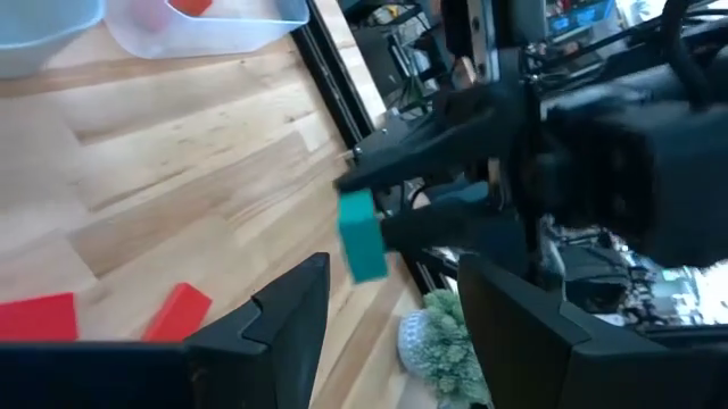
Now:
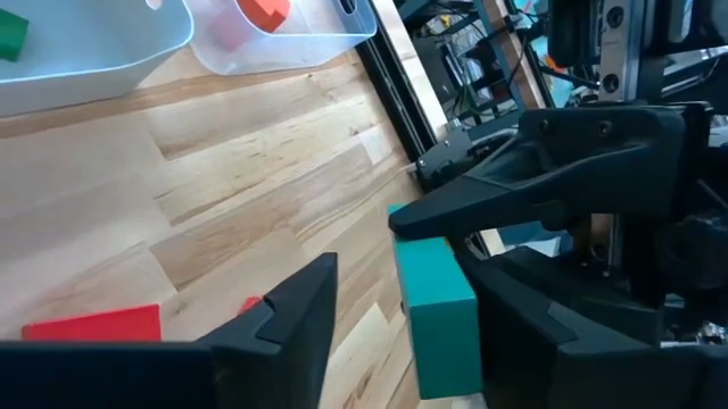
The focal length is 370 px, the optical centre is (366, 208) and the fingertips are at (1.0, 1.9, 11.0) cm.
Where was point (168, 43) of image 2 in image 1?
[76, 23]
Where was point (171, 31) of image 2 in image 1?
[76, 9]
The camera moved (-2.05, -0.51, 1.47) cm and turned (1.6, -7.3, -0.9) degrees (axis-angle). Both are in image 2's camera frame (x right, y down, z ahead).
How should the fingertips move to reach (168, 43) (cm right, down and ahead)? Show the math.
In image 1: (76, 23)
Lens distortion: small, but the shift is too small to rely on once the turn is undone
Depth ~ 24.5 cm
Right of the camera = (x - centre x) * depth / focal length = (168 - 366) * 24.5 / 370 = -13.1 cm
Down from the camera = (y - centre y) * depth / focal length = (43 - 208) * 24.5 / 370 = -10.9 cm
From the fingertips = (right, down, depth) - fingertips = (-13.1, -10.9, 24.5) - (1.0, 1.9, 11.0) = (-14.1, -12.8, 13.5) cm
Would closing now pinch that exact spot? no
